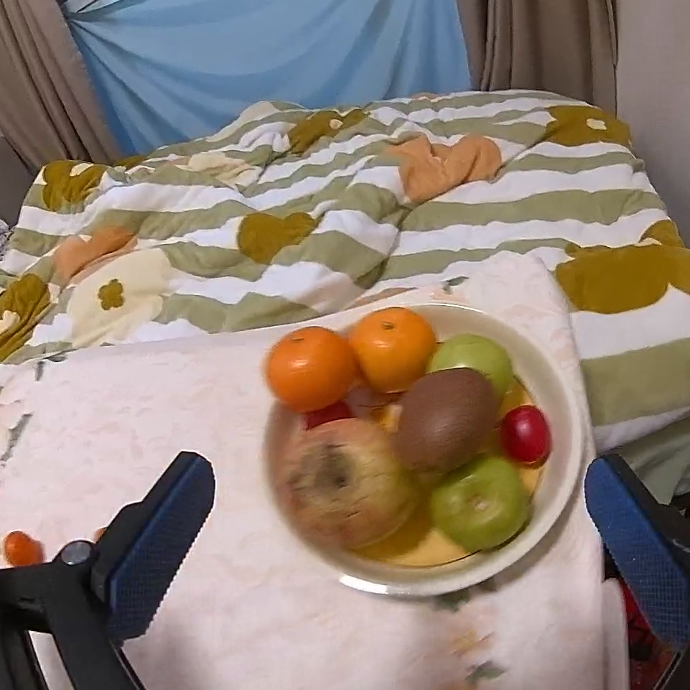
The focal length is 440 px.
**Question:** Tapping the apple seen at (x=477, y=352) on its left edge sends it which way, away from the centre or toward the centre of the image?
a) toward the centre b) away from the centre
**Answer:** b) away from the centre

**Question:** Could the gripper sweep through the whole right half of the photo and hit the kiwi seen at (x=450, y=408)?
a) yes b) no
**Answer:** a) yes

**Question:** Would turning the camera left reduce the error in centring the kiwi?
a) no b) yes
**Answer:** a) no

